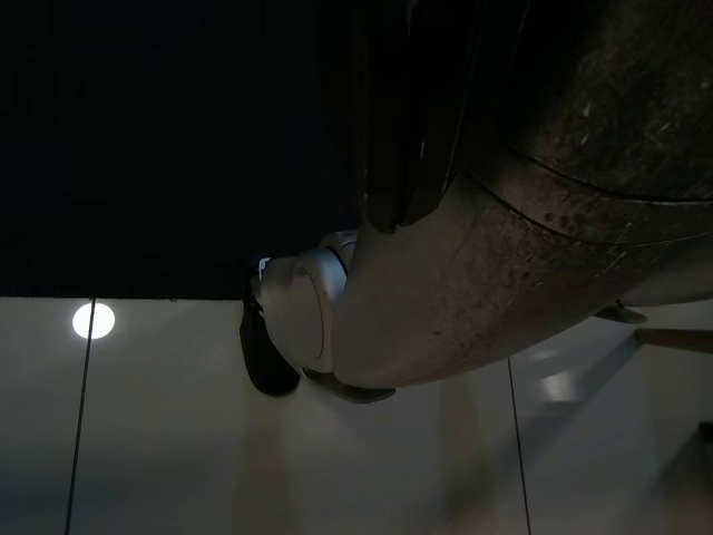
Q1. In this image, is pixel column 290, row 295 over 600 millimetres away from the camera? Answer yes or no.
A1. No.

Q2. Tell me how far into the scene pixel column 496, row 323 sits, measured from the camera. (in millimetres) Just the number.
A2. 134

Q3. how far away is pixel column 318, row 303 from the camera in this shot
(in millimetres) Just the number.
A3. 246

